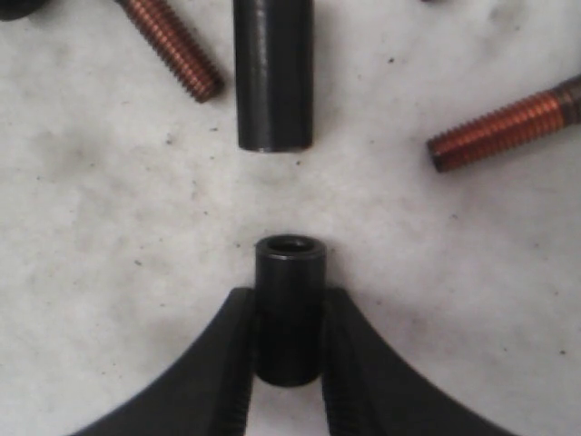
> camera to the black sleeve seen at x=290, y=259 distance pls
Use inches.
Roughly 4.1 inches.
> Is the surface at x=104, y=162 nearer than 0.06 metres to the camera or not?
No.
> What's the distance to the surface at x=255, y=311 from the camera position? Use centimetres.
Roughly 10.8 centimetres.
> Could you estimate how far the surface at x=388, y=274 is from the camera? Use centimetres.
Roughly 11.6 centimetres.
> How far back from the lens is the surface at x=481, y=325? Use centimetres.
Roughly 11.5 centimetres.
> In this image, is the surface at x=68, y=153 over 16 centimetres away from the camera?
No.
